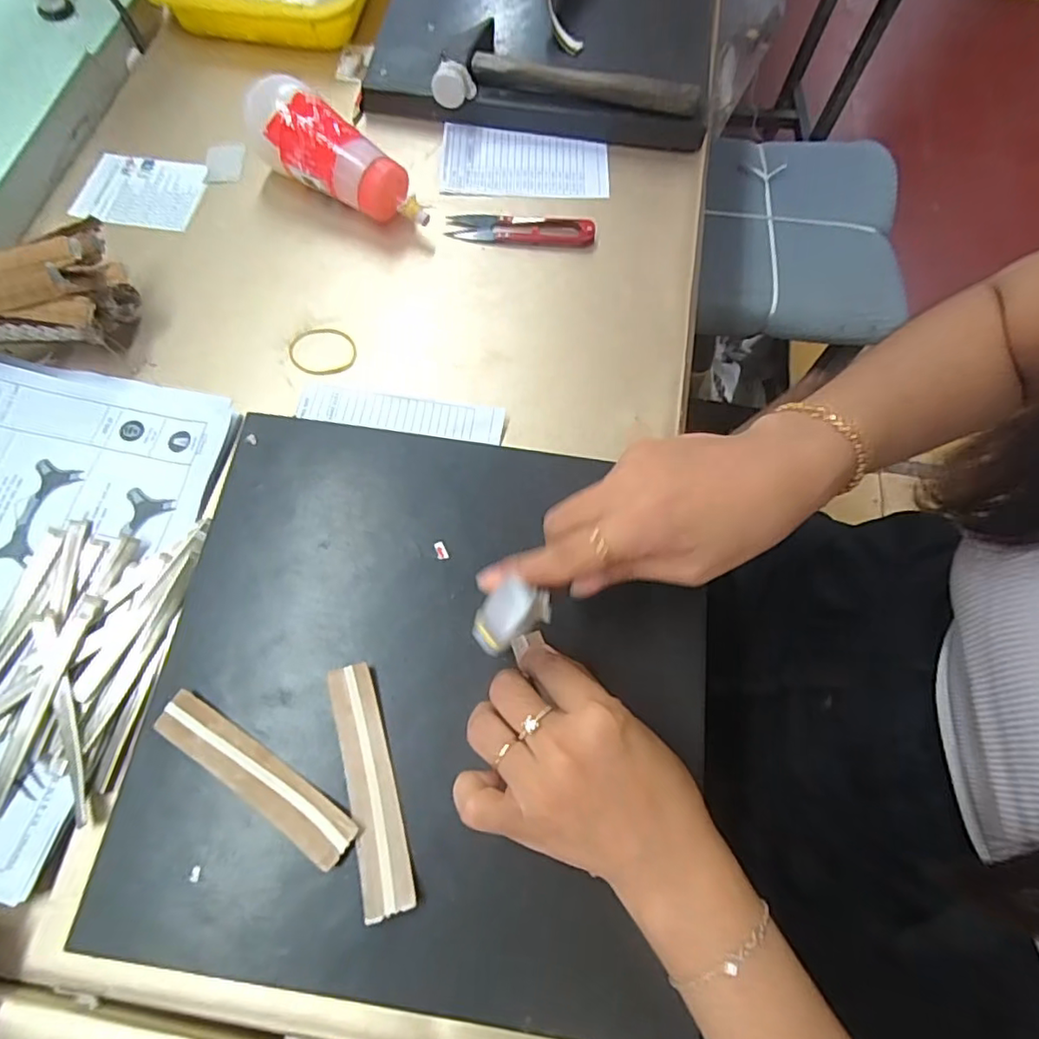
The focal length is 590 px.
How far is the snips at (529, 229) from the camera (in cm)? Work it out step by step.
Edge pixels: (447, 228), (595, 234)
Physical size ~ 12.0 cm
Apparent size = sqrt((595 - 447)**2 + (234 - 228)**2) = 148 px
Depth = focal length * physical size / apparent size = 590 * 12.0 / 148 = 47.8 cm
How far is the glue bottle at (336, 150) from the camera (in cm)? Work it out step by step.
Edge pixels: (254, 82), (425, 226)
Physical size ~ 17.5 cm
Apparent size = sqrt((425 - 254)**2 + (226 - 82)**2) = 224 px
Depth = focal length * physical size / apparent size = 590 * 17.5 / 224 = 46.1 cm
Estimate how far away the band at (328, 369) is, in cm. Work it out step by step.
Edge pixels: (287, 351), (357, 351)
Physical size ~ 5.1 cm
Apparent size = 357 - 287 = 70 px
Depth = focal length * physical size / apparent size = 590 * 5.1 / 70 = 43.0 cm
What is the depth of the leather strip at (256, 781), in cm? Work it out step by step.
Edge pixels: (167, 702), (346, 853)
Physical size ~ 12.2 cm
Apparent size = sqrt((346 - 167)**2 + (853 - 702)**2) = 234 px
Depth = focal length * physical size / apparent size = 590 * 12.2 / 234 = 30.8 cm
